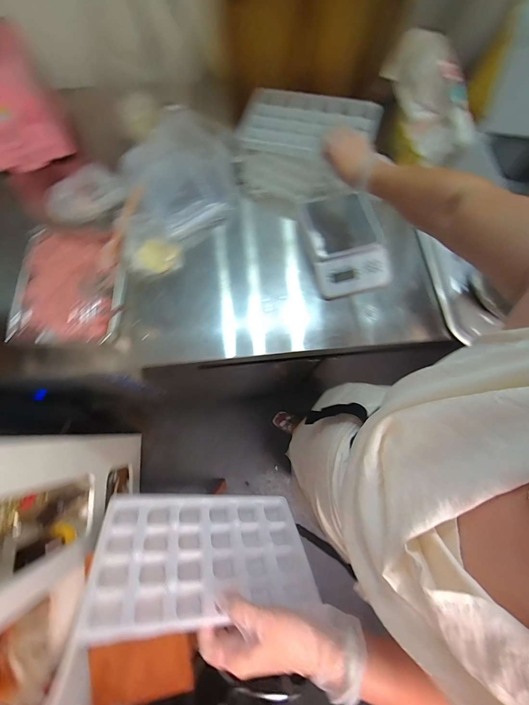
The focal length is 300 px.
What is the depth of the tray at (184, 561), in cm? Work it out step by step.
Edge pixels: (77, 625), (319, 593)
Physical size ≈ 30.8 cm
Size in the image = √((319 - 77)² + (625 - 593)²) = 244 px
Depth = focal length · physical size / size in the image = 300 · 30.8 / 244 = 37.9 cm
